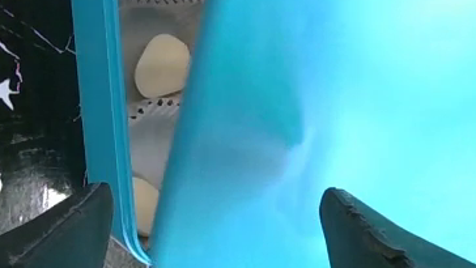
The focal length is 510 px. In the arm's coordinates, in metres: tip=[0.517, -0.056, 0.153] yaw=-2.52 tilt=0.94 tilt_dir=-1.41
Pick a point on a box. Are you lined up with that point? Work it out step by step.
Box: pixel (93, 9)
Spot straight below the gripper: (188, 188)
Offset right in the image ≈ -0.009 m
Offset up in the image ≈ 0.067 m
Image right, in the arm's axes = (cos(yaw), sin(yaw)) = (cos(-2.52), sin(-2.52)) = (-0.813, -0.582)
Image up, in the arm's axes = (-sin(yaw), cos(yaw)) = (0.582, -0.813)
Move = offset right · image right + offset up · image up = -0.009 · (-0.813, -0.582) + 0.067 · (0.582, -0.813) = (0.046, -0.049) m
Goal = tip + move = (0.517, -0.056) + (0.046, -0.049) = (0.563, -0.105) m
Distance to move = √(0.046² + (-0.049)²) = 0.067 m
Lined up (within 0.02 m)? 0.067 ≥ 0.02, so no
